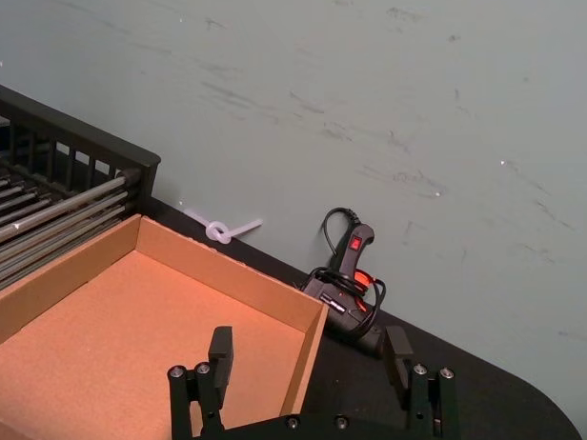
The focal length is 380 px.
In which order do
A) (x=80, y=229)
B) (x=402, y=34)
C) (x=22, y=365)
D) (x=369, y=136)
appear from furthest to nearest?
(x=369, y=136) → (x=402, y=34) → (x=80, y=229) → (x=22, y=365)

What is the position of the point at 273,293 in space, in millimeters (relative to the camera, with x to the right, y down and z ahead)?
(-18, 70, 353)

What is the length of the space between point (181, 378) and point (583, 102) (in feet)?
1.195

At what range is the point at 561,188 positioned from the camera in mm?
335

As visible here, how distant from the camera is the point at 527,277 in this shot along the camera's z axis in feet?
1.221

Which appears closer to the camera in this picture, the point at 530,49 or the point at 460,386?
the point at 530,49

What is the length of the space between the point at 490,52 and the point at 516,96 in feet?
0.145

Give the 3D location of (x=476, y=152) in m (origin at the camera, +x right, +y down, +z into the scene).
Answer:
(0.170, -0.062, 0.346)

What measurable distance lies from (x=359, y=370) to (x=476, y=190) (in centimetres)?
20.3

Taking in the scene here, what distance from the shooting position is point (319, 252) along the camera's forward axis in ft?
1.424

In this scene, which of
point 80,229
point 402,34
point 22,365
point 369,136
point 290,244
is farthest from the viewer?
point 290,244

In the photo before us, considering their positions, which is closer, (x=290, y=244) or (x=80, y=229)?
(x=80, y=229)

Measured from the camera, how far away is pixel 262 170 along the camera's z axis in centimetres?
42.0

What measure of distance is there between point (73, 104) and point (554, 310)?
0.598 metres

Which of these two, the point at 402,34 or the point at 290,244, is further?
the point at 290,244

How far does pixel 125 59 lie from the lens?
16.75 inches

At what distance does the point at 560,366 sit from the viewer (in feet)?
1.296

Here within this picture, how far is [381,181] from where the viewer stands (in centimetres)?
38.3

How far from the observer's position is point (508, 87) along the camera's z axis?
1.051 feet

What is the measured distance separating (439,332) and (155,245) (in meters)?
0.325

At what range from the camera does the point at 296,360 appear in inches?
12.80

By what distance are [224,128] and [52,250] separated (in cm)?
21.3

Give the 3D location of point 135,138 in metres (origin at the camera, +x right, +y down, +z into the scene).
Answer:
(-0.192, -0.099, 0.459)
